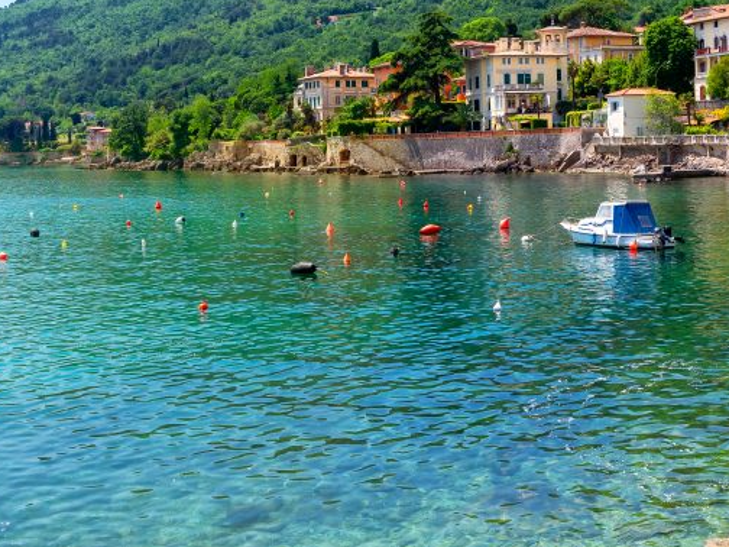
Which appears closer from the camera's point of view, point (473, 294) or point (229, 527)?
point (229, 527)

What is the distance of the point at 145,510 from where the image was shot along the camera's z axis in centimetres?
1519

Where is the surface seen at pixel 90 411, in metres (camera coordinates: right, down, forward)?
(-5.85, 2.94, 20.70)

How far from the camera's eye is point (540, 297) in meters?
32.1

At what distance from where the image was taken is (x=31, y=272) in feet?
140

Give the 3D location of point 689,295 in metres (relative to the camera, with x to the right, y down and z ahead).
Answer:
(11.21, 0.79, 31.16)

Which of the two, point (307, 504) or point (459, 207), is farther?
point (459, 207)

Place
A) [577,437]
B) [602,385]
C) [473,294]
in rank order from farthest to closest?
[473,294]
[602,385]
[577,437]

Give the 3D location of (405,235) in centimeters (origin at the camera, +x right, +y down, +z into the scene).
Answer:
(238, -219, 5234)

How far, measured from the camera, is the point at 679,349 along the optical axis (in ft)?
78.3

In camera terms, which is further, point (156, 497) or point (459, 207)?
point (459, 207)

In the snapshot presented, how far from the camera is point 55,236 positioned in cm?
5849

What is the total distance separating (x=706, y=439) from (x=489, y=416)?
14.1ft

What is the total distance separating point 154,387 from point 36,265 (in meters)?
25.1

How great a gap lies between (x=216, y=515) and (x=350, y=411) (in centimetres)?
538

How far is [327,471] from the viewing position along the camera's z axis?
16356 millimetres

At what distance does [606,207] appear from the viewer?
1746 inches

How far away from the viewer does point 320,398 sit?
20819mm

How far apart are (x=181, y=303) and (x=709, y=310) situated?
59.2 feet

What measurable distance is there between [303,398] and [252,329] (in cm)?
806

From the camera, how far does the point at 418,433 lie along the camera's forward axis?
712 inches

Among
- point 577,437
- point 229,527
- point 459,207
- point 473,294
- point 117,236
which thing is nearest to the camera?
point 229,527

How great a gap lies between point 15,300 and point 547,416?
2384 cm
